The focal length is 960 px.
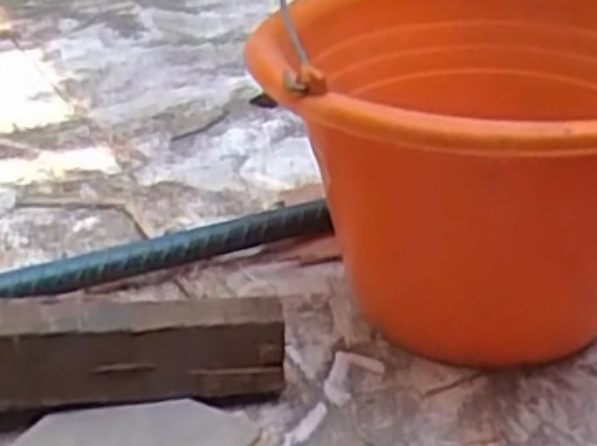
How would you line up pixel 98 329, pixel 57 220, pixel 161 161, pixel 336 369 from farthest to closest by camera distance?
pixel 161 161 > pixel 57 220 > pixel 336 369 > pixel 98 329

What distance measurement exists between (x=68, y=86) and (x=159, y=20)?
0.195 metres

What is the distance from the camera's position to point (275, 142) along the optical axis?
2.512ft

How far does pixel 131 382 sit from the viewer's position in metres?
0.470

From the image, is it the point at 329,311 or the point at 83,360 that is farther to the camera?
the point at 329,311

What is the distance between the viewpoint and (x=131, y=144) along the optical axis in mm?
772

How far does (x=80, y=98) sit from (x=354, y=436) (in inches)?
19.95

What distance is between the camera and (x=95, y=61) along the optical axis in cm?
94.7

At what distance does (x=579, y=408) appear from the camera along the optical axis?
1.571ft

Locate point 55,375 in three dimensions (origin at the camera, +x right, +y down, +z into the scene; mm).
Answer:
(-117, 74, 465)

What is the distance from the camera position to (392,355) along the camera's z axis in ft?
1.711

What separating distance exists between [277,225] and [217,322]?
0.506ft

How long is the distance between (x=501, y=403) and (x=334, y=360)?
0.093m

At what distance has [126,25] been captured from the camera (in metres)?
1.043

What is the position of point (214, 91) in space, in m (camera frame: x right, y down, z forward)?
(-0.076, -0.118, 0.865)

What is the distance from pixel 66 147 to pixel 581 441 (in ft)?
1.568

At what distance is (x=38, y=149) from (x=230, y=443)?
0.395 m

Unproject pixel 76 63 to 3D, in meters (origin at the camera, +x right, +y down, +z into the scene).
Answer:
(-0.216, -0.156, 0.943)

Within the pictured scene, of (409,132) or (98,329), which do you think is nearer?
(409,132)

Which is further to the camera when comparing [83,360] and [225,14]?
[225,14]

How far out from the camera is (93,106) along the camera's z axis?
846 millimetres

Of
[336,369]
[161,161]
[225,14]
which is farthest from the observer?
[225,14]

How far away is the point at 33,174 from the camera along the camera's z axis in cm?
73.2
